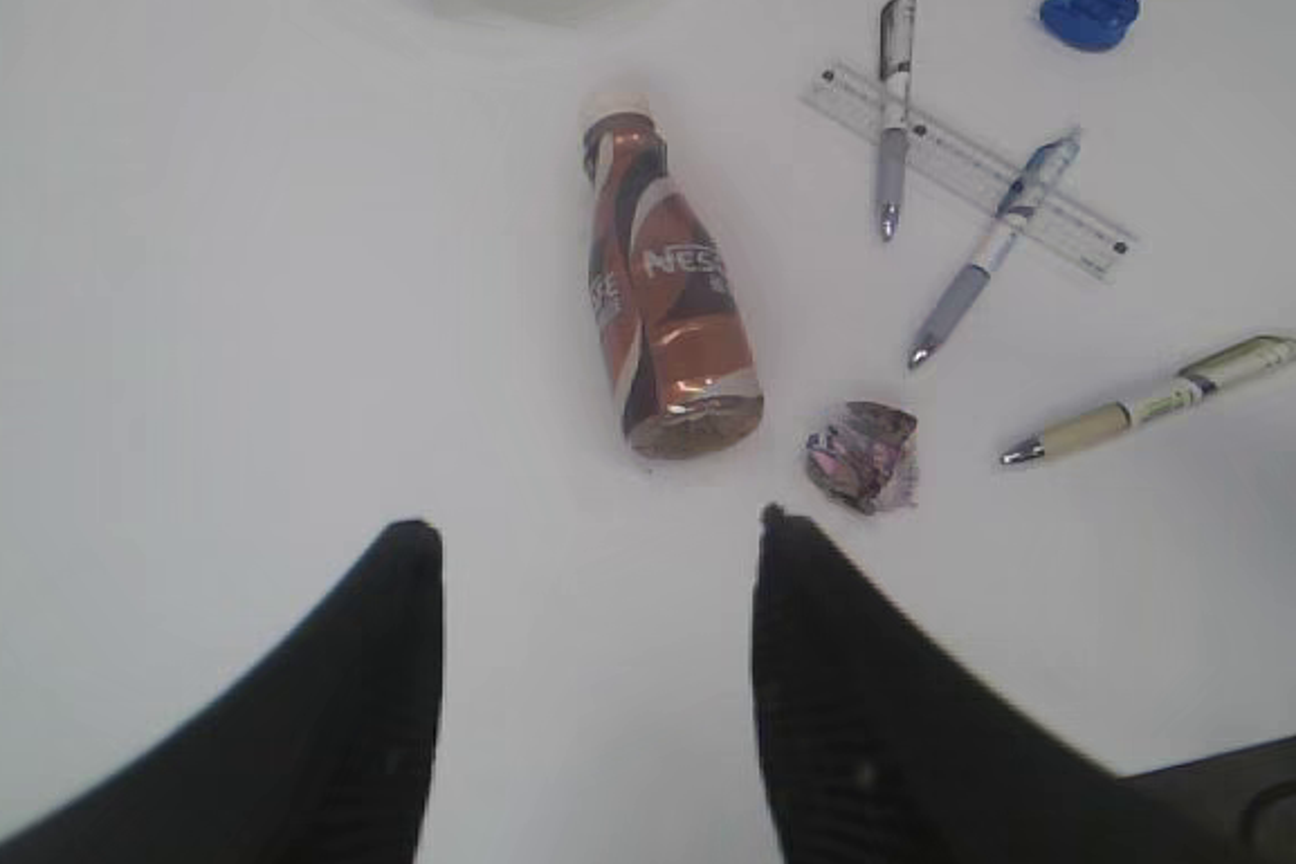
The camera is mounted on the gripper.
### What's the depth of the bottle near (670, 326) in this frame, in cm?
42.0

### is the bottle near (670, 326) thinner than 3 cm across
Nope.

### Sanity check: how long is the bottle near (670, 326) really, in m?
0.162

